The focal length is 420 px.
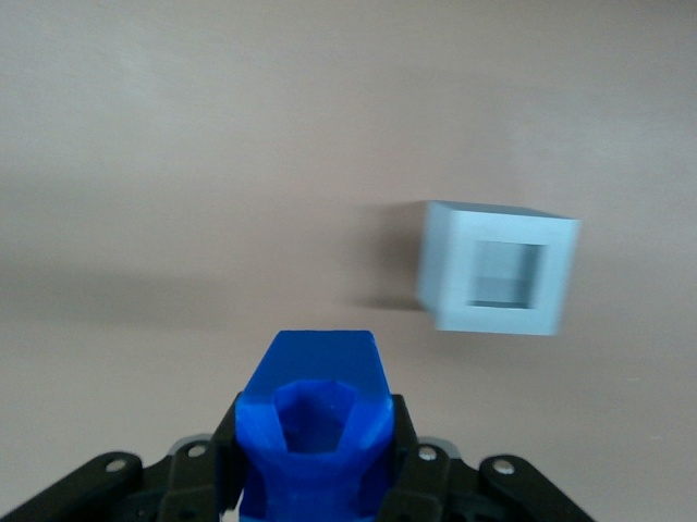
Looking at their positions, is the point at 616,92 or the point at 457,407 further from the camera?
the point at 457,407

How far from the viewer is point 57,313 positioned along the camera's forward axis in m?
0.371

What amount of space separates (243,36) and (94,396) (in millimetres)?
350

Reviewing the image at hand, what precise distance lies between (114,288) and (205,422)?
0.154 m

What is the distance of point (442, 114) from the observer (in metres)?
0.353

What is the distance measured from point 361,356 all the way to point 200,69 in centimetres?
28.3

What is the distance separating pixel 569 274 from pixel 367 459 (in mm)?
343

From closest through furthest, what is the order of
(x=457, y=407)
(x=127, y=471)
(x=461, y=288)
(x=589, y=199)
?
1. (x=127, y=471)
2. (x=461, y=288)
3. (x=589, y=199)
4. (x=457, y=407)

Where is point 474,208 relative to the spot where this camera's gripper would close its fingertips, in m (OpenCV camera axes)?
(0.104, -0.095, 0.173)

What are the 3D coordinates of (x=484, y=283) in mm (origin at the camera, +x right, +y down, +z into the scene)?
(100, 17, 322)

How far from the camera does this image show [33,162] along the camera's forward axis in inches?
13.42

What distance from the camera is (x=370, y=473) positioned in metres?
0.124

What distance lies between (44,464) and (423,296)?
401 mm

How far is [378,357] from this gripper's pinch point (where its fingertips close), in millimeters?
28

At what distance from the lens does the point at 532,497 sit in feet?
0.288

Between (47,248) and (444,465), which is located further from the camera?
(47,248)

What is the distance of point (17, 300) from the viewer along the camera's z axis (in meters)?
0.366

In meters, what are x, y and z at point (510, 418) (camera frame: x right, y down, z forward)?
(0.161, 0.161, 0.428)

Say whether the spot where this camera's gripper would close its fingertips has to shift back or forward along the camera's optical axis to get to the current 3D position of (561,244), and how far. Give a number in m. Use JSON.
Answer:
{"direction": "forward", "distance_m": 0.150}

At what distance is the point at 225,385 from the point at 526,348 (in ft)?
0.963

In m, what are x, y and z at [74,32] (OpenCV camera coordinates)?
(-0.215, -0.178, 0.321)

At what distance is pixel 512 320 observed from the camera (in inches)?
12.54

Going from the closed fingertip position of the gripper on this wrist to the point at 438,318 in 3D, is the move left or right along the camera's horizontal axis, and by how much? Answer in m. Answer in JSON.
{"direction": "right", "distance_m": 0.075}

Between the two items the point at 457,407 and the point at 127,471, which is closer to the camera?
the point at 127,471

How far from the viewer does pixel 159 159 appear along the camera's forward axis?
0.347 metres

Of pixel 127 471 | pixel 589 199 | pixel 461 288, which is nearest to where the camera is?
pixel 127 471

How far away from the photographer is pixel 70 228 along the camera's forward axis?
1.165 feet
